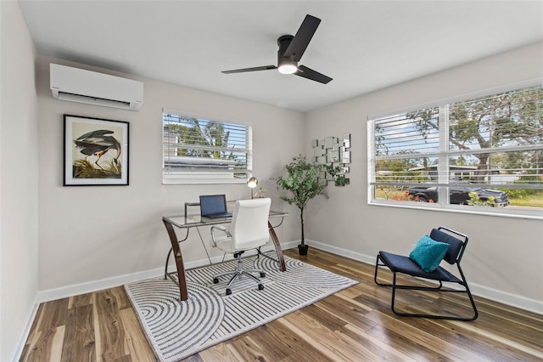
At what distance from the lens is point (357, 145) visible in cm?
394

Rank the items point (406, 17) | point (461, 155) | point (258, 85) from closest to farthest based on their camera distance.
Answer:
point (406, 17)
point (461, 155)
point (258, 85)

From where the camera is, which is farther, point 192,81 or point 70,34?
point 192,81

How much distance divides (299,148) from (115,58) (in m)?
3.05

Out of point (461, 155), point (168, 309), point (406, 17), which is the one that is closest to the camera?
point (406, 17)

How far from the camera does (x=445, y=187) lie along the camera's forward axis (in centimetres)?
302

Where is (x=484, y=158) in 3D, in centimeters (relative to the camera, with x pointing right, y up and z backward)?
(227, 24, -275)

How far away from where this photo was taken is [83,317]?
2312mm

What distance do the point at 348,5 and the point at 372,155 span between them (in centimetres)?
233

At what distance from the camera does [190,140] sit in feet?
11.8

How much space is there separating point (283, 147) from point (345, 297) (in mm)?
2647

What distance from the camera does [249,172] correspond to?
13.5 feet

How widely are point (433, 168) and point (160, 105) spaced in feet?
11.5

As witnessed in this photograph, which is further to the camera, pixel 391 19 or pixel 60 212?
pixel 60 212

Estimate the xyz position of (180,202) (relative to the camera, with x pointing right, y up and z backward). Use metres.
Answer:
(-1.22, -0.29, -3.45)

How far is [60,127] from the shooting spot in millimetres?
2686

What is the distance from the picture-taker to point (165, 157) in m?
3.38

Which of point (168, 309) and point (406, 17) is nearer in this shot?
point (406, 17)

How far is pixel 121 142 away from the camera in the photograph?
3.00 meters

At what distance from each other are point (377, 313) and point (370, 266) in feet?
4.42

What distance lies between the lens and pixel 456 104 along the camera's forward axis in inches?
116

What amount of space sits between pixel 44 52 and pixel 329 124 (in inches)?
147

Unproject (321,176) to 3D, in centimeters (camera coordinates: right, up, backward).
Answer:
(89, 8, -451)
